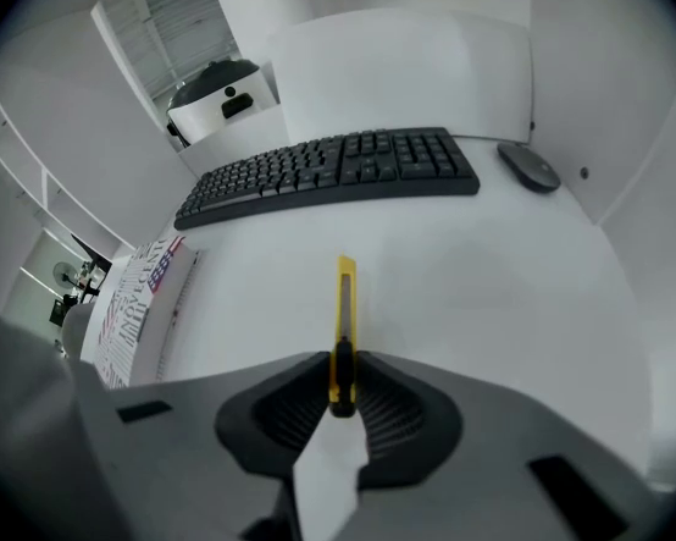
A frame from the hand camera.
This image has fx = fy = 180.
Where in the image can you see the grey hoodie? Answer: I can't answer that: there isn't a grey hoodie in the photo.
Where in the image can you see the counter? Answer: x=504, y=299
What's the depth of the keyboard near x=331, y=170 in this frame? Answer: 7.2 inches.
